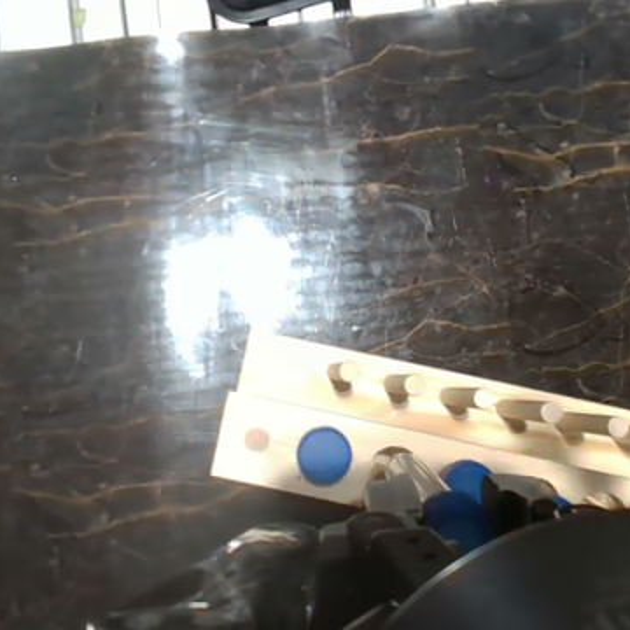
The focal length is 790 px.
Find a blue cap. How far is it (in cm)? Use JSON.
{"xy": [322, 455], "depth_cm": 29.4}
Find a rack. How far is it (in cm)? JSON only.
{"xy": [441, 417], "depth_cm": 39.7}
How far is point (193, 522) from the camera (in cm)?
39.9
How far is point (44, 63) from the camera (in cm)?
41.0
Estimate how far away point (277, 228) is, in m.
0.410
